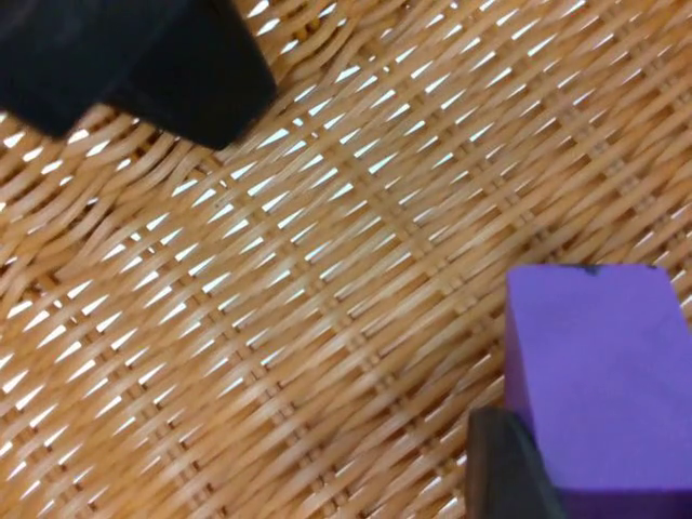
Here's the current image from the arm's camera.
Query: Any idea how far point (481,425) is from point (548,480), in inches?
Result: Approximately 0.8 inches
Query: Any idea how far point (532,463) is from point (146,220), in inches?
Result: Approximately 4.6 inches
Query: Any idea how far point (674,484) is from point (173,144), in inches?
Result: Approximately 5.4 inches
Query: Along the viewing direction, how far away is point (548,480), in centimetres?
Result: Approximately 8.9 centimetres
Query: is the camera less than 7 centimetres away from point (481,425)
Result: No
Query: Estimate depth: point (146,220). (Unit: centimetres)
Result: Approximately 17.1 centimetres
